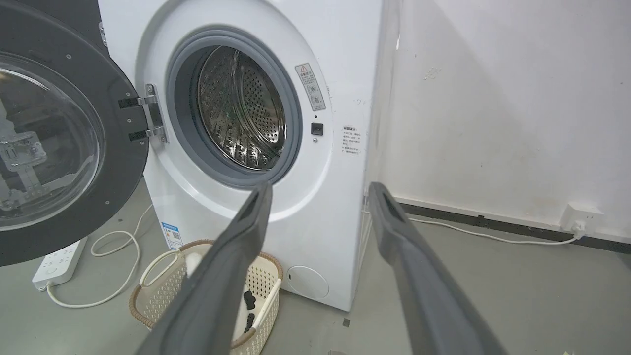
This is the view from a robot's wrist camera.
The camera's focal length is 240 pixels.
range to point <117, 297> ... 66.3 cm
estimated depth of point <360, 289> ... 69.4 cm
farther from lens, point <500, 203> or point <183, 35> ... Point <500, 203>
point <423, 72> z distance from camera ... 78.9 cm
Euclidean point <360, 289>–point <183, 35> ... 75.6 cm
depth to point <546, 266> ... 75.1 cm
